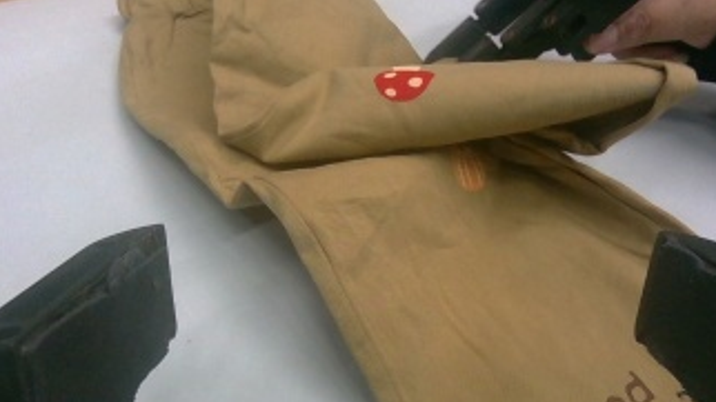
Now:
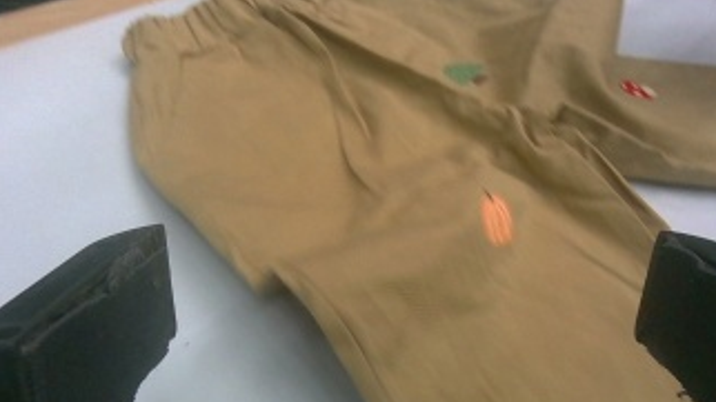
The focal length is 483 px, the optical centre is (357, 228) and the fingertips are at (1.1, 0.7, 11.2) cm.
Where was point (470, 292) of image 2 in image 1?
[437, 225]
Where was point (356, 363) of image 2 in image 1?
[322, 269]
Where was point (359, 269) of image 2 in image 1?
[328, 186]
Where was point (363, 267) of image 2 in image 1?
[332, 185]
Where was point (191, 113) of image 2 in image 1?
[180, 64]
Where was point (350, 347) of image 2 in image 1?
[316, 255]
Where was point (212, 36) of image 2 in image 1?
out of view
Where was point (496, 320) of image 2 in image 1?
[463, 256]
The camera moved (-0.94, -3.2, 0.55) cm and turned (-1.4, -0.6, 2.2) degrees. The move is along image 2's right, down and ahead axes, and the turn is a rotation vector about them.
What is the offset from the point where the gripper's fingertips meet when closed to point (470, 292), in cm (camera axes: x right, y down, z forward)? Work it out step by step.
Same point in image 1: (437, 225)
Lens distortion: small
Corrected for the turn = (437, 225) rotated by (1.4, 0.6, -2.2) degrees = (442, 210)
Parallax in y = 210 - 292 = -82 px
Pixels from centre = 210 - 228 = -18 px
Depth = (focal length * move down - pixels from centre * move ahead) / parallax = (483 * (-3.2) - (-18) * 0.55) / (-82) = (-1545.6 - (-9.9)) / (-82) = -1535.7 / (-82) = 18.7 cm
Right of the camera = (x - centre x) * depth / focal length = (470 - 357) * 18.7 / 483 = 4.4 cm
Down from the camera = (y - centre y) * depth / focal length = (292 - 228) * 18.7 / 483 = 2.5 cm
Offset = (right, down, depth) - fingertips = (4.4, 2.5, 18.7) - (1.1, 0.7, 11.2) = (3.3, 1.8, 7.5) cm
Is that point where the fingertips would close? no
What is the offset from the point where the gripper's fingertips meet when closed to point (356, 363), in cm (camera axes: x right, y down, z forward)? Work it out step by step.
Same point in image 1: (322, 269)
Lens distortion: small
Corrected for the turn = (322, 269) rotated by (1.4, 0.6, -2.2) degrees = (329, 258)
Parallax in y = 258 - 363 = -105 px
Pixels from centre = 258 - 228 = 30 px
Depth = (focal length * move down - pixels from centre * move ahead) / parallax = (483 * (-3.2) - 30 * 0.55) / (-105) = (-1545.6 - 16.5) / (-105) = -1562.1 / (-105) = 14.9 cm
Right of the camera = (x - centre x) * depth / focal length = (356 - 357) * 14.9 / 483 = 0.0 cm
Down from the camera = (y - centre y) * depth / focal length = (363 - 228) * 14.9 / 483 = 4.2 cm
Offset = (right, down, depth) - fingertips = (0.0, 4.2, 14.9) - (1.1, 0.7, 11.2) = (-1.1, 3.5, 3.7) cm
Is that point where the fingertips would close? no
